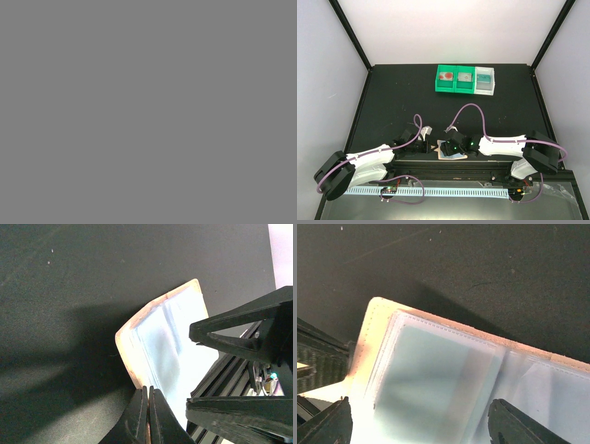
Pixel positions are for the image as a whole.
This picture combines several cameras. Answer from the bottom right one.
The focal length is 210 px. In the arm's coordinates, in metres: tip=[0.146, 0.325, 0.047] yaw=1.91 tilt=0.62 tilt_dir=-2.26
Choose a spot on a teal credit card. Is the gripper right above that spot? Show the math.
Teal credit card: pixel (427, 380)
Going straight down, the gripper lands at: (431, 402)
Offset right in the picture ≈ -0.002 m
Offset up in the picture ≈ 0.011 m
Picture right, in the arm's axes = (cos(yaw), sin(yaw)) = (cos(1.91), sin(1.91)) = (-0.333, 0.943)
Picture up, in the arm's axes = (-sin(yaw), cos(yaw)) = (-0.943, -0.333)
Move = offset right × picture right + offset up × picture up = -0.002 × (-0.333, 0.943) + 0.011 × (-0.943, -0.333) = (-0.010, -0.006) m
Target = tip + move = (0.146, 0.325) + (-0.010, -0.006) = (0.136, 0.319) m
Distance to move = √((-0.010)² + (-0.006)²) = 0.012 m
Lined up (within 0.02 m)? 0.012 < 0.02, so yes
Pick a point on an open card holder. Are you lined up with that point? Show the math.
Open card holder: pixel (378, 323)
Going straight down, the gripper lands at: (431, 402)
Offset right in the picture ≈ -0.026 m
Offset up in the picture ≈ 0.042 m
Picture right, in the arm's axes = (cos(yaw), sin(yaw)) = (cos(1.91), sin(1.91)) = (-0.333, 0.943)
Picture up, in the arm's axes = (-sin(yaw), cos(yaw)) = (-0.943, -0.333)
Move = offset right × picture right + offset up × picture up = -0.026 × (-0.333, 0.943) + 0.042 × (-0.943, -0.333) = (-0.031, -0.039) m
Target = tip + move = (0.146, 0.325) + (-0.031, -0.039) = (0.115, 0.286) m
Distance to move = √((-0.031)² + (-0.039)²) = 0.050 m
Lined up (within 0.02 m)? 0.050 ≥ 0.02, so no
